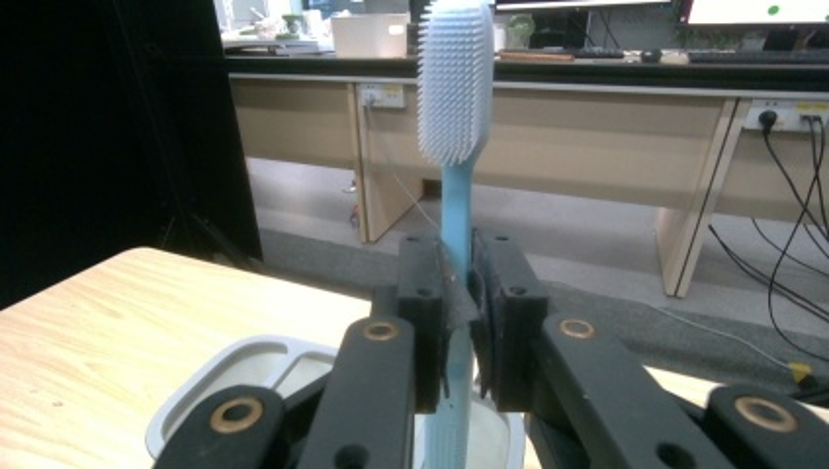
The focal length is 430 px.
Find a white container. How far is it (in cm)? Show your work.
Position in the image: (370, 34)
Edge pixels: (333, 36), (405, 36)
Apparent span = 405 − 333 = 72 px
Physical span ≈ 26.1 cm
Distance = focal length × physical span / apparent span = 430 × 26.1 / 72 = 155.9 cm
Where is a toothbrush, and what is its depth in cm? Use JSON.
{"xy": [456, 34], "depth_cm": 8.2}
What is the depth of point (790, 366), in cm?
116.0
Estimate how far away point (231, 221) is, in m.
1.392
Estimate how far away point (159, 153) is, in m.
1.286
